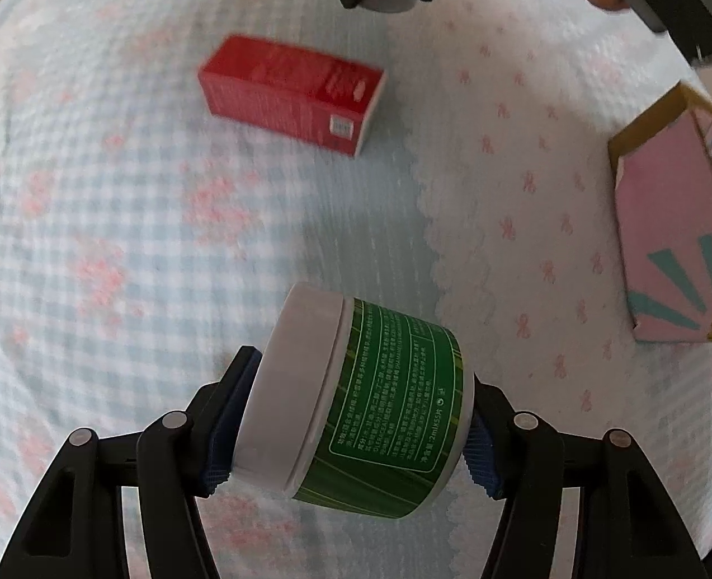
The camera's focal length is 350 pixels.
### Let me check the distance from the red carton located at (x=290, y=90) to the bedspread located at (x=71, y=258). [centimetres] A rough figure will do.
15

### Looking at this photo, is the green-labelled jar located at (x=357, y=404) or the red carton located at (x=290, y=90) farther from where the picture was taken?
red carton

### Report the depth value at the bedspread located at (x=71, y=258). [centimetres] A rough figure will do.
15

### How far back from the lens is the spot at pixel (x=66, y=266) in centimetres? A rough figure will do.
15

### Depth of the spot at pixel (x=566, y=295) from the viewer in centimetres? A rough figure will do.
18

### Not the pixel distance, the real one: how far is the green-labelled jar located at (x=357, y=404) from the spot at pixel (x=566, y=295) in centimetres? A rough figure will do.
16

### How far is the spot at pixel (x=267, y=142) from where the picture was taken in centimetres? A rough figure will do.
17

